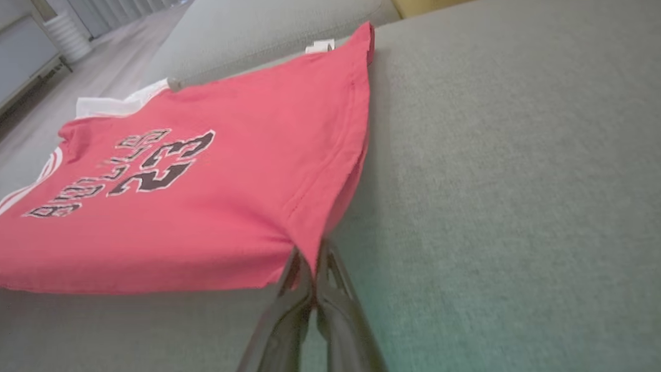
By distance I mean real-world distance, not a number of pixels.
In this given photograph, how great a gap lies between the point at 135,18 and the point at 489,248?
432.0 centimetres

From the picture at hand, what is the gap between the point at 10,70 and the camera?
2032 millimetres

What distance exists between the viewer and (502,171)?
19.2cm

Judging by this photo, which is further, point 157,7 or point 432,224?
point 157,7

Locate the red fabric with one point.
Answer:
(311, 250)

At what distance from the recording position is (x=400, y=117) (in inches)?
9.72

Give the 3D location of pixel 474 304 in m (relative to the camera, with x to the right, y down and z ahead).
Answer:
(0.069, 0.057, 0.146)

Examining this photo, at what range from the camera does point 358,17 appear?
0.583 m

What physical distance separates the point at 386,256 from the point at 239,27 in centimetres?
61.9

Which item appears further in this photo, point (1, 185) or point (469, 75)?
point (1, 185)

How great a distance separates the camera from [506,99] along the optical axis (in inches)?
9.22

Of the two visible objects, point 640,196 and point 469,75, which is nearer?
point 640,196

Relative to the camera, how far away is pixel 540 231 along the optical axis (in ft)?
0.535

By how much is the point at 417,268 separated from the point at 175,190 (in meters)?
0.170

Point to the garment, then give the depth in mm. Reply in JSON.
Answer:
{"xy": [160, 225], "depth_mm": 177}

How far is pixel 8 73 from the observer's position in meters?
2.010

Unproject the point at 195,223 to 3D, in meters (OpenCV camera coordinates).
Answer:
(-0.079, 0.022, 0.174)

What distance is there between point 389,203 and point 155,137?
25.8cm

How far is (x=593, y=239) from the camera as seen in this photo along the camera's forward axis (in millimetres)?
154
